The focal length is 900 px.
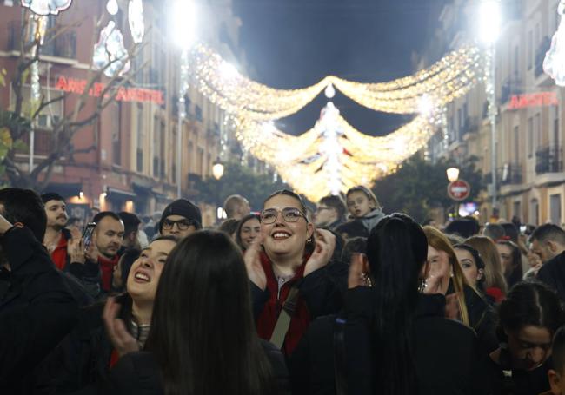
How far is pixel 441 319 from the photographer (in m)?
3.75

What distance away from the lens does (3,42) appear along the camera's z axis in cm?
3025

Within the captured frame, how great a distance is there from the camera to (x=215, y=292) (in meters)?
3.14

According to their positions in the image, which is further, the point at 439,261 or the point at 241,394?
the point at 439,261

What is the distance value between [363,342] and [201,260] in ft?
2.85

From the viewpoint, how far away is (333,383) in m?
3.72

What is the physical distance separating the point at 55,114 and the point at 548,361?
94.5 ft

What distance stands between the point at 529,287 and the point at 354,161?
1637 inches

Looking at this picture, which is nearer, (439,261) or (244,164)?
(439,261)

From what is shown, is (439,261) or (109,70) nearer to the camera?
(439,261)

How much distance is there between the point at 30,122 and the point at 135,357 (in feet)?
64.6

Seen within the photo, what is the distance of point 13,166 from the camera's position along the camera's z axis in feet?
72.3

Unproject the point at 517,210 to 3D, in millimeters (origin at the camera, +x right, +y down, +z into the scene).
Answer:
(11589, 643, 44438)

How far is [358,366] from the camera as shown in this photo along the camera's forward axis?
11.9 ft

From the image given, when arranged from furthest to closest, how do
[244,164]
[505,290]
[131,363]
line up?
[244,164], [505,290], [131,363]

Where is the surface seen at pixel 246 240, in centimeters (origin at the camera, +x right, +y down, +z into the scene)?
(-31, 36, 772)

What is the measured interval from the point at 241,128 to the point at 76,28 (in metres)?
7.60

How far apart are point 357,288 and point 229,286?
78 centimetres

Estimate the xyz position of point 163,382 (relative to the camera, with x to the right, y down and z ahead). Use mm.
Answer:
(-402, 627, 3053)

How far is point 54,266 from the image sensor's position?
11.4 ft

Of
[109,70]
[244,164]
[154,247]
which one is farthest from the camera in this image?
[244,164]

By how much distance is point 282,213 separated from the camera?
5.15 metres

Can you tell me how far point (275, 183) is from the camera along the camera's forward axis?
5072cm
